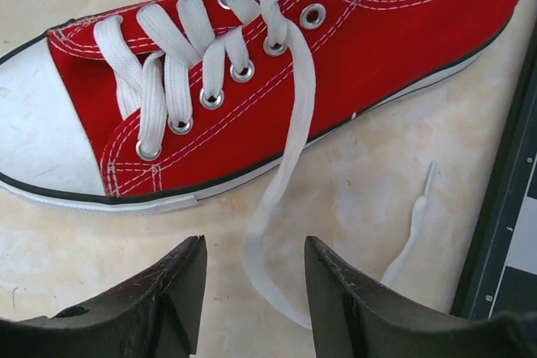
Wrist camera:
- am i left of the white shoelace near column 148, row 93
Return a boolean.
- False
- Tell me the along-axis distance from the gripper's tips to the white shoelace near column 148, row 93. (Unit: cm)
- 3.2cm
